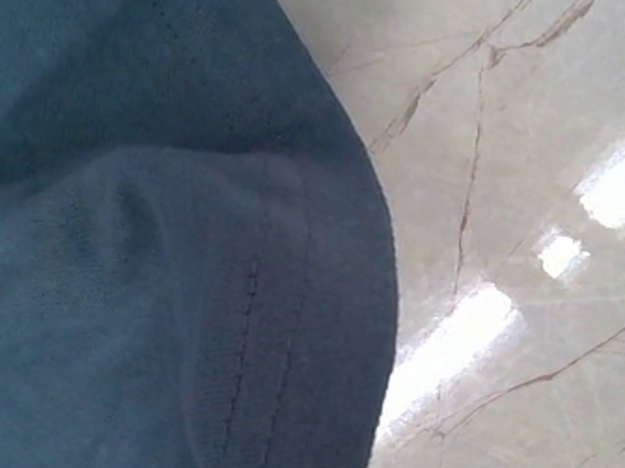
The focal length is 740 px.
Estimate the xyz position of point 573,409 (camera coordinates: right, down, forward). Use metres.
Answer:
(0.060, 0.040, 0.166)

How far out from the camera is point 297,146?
0.141 m

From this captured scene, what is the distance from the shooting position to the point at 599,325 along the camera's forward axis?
0.159 m

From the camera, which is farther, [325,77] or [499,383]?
[499,383]

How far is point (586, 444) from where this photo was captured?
0.169 m

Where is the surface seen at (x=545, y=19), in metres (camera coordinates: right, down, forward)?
(0.043, -0.039, 0.139)

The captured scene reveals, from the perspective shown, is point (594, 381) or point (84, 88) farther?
point (594, 381)

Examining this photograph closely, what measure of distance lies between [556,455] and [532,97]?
8.4cm

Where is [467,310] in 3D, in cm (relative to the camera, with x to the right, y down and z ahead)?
(3.3, 1.7, 15.8)

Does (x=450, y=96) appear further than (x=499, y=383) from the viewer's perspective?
No

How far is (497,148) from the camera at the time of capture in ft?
0.481

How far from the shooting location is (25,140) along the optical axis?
0.145 metres

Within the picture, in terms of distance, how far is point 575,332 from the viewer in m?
0.160

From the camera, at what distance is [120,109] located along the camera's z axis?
143mm

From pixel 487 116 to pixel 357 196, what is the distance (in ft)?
0.104

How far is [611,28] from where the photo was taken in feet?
0.458

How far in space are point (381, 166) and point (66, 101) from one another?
63mm

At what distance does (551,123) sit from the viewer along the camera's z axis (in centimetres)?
14.5

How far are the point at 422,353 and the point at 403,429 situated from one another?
2.1cm

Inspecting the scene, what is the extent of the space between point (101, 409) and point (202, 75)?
0.257ft
